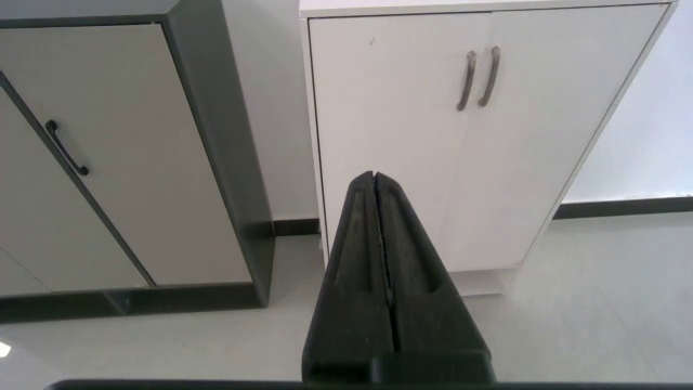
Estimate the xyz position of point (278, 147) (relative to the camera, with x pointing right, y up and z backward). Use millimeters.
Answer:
(-182, 148, -1011)

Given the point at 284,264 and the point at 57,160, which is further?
the point at 284,264

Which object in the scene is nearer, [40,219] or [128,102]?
[128,102]

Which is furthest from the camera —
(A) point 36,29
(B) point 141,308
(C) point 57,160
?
(B) point 141,308

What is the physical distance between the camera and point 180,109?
57.6 cm

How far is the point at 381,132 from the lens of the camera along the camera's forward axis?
62.5cm

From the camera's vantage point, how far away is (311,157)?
104.1 cm

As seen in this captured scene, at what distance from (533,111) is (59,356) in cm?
131.2

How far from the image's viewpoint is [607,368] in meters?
0.94

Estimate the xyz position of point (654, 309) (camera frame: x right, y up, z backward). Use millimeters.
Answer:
(928, -324, -1052)

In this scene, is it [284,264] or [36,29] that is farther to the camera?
[284,264]

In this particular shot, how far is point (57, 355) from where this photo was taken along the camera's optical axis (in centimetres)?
98.8

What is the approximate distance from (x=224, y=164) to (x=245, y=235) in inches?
8.09

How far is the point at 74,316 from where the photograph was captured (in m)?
1.05

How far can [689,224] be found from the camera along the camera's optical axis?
1.26 m

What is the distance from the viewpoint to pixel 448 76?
0.56 meters

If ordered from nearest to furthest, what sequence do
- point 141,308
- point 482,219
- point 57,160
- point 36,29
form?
point 36,29
point 57,160
point 482,219
point 141,308

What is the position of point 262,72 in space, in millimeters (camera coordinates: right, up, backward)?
(-192, 305, -849)

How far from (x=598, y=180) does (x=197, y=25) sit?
51.13 inches

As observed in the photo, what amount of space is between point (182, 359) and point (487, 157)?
932mm

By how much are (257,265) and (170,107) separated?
1.620 ft

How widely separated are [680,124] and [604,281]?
0.53 metres

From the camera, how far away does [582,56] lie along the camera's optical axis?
1.780ft
